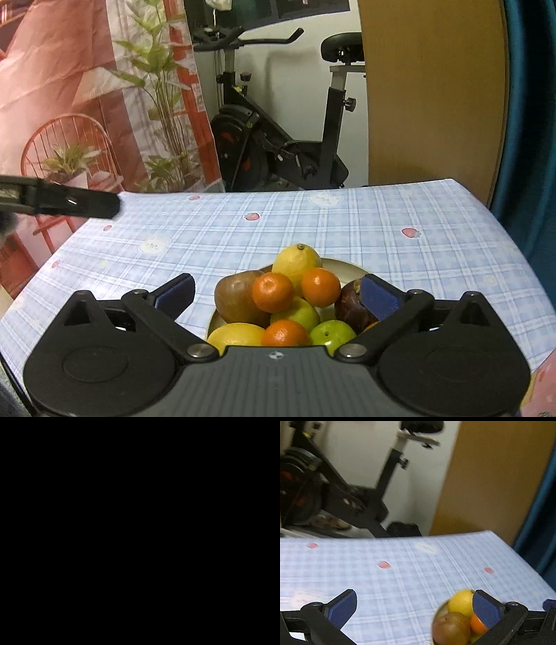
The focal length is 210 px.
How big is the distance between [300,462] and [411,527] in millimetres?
784

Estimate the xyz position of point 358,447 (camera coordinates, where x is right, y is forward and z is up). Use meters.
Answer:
(-0.364, 1.166, 0.536)

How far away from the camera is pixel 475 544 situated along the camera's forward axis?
58.3 cm

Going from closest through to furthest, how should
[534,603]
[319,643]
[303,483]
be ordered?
[319,643]
[534,603]
[303,483]

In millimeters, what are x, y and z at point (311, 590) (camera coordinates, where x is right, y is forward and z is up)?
(-193, 326, -102)

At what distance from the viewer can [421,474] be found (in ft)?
4.017

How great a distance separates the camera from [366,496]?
1048mm

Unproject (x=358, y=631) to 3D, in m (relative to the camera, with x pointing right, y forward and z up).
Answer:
(-0.092, 0.284, -0.152)

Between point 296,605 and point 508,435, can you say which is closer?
point 296,605

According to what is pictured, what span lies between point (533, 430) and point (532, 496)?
216 millimetres

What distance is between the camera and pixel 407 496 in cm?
129.8

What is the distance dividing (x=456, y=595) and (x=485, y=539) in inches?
13.49

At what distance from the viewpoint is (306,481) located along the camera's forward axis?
98.0 centimetres

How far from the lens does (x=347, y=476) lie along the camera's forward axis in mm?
1265

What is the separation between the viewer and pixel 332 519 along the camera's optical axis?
129.2cm

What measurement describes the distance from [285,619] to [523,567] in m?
0.590

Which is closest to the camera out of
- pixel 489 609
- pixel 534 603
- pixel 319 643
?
pixel 319 643

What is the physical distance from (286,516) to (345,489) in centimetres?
57.7

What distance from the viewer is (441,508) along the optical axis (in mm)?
673

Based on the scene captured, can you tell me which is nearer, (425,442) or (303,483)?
(425,442)

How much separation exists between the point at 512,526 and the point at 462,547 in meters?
0.250

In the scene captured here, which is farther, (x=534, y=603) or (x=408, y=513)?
(x=408, y=513)

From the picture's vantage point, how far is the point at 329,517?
4.215ft
